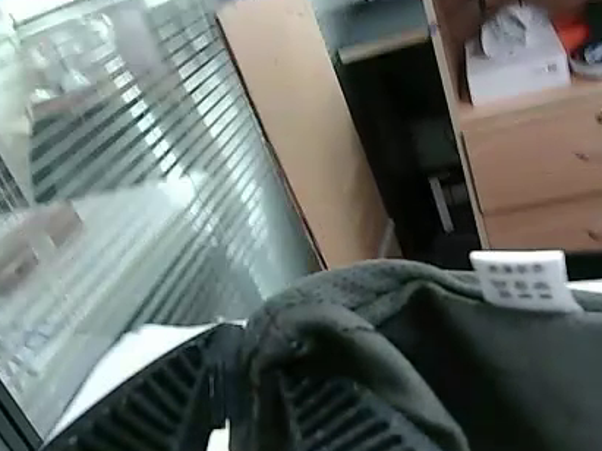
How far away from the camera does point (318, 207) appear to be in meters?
1.638

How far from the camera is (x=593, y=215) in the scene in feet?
5.476

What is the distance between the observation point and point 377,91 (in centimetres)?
220.0

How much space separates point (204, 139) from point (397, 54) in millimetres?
1132

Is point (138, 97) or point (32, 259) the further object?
point (138, 97)

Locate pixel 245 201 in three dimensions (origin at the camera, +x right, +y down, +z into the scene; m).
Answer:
(-0.111, -0.048, 1.318)

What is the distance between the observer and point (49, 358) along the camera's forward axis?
0.764 meters

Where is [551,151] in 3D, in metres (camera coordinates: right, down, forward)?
(0.607, -0.179, 1.628)

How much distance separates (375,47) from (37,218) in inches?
55.72

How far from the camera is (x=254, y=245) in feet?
4.326

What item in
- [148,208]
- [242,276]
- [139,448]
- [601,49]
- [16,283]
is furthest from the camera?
[601,49]

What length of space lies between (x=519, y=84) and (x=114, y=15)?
108.6 centimetres

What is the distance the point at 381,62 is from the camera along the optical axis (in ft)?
7.163

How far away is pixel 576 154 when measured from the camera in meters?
1.608

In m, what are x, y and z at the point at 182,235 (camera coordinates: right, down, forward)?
(-0.196, 0.016, 1.086)

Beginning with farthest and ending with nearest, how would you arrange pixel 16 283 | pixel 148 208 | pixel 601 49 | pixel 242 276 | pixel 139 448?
pixel 601 49 > pixel 242 276 > pixel 148 208 > pixel 16 283 > pixel 139 448

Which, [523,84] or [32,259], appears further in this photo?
[523,84]

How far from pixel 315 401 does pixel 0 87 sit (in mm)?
789

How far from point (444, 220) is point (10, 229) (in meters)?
1.815

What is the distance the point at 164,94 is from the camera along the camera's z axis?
1.117m

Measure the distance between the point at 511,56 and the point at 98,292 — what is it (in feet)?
4.233

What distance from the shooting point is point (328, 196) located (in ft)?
5.601
